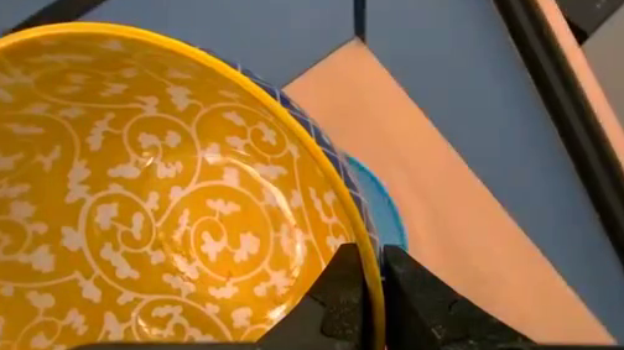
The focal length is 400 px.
Question: nearer the camera? the yellow bowl seen at (119,217) or the point at (544,236)
Answer: The yellow bowl seen at (119,217).

Question: Tell me the distance between the yellow bowl seen at (119,217) and the point at (199,113). Use inches.
Answer: 1.8 in.

Question: The point at (395,104) vs the point at (79,57), which is nearer the lens?
Answer: The point at (79,57).

